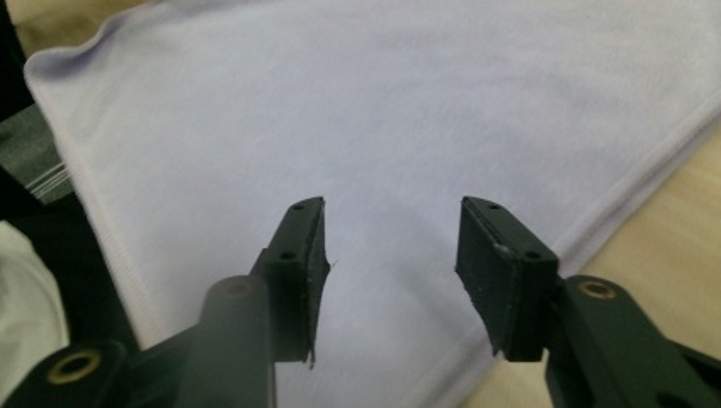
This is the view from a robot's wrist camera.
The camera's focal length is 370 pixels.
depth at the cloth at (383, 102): 20.8 cm
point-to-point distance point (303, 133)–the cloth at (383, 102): 4.8 cm
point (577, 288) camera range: 6.8 cm
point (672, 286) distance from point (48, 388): 17.6 cm
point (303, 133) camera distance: 20.7 cm
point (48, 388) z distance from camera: 5.1 cm
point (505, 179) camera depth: 16.8 cm
